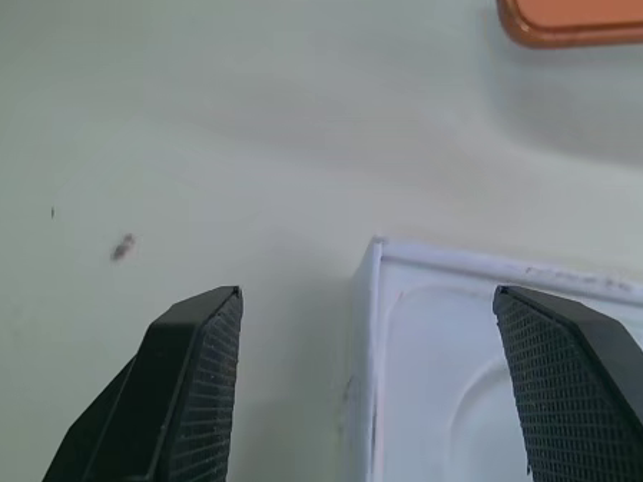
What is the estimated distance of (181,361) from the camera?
0.070 metres

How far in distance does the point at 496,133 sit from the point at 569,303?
103 millimetres

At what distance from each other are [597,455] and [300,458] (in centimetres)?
6.6

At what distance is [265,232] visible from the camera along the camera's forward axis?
0.477 feet

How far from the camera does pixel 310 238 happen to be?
0.146 m

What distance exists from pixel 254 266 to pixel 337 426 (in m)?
0.044

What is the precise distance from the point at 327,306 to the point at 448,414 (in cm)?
3.8

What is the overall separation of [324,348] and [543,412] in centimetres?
6.0

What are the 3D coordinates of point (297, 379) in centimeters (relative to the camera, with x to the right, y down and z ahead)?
(-0.5, 3.1, 12.6)

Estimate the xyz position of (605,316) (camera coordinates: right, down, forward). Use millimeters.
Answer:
(40, 11, 79)

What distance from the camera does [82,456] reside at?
2.38 inches

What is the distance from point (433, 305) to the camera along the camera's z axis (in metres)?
0.142

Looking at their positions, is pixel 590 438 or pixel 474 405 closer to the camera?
pixel 590 438

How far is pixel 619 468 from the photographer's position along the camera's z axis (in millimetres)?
62

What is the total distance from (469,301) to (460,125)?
0.201ft

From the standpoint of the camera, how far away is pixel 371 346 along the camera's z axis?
13.2cm

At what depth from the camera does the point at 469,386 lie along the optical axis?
0.133 metres

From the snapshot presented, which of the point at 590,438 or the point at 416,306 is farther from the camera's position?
the point at 416,306

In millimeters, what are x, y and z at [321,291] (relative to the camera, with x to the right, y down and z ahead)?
(0, 12, 139)

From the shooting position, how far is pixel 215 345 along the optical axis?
0.081 meters
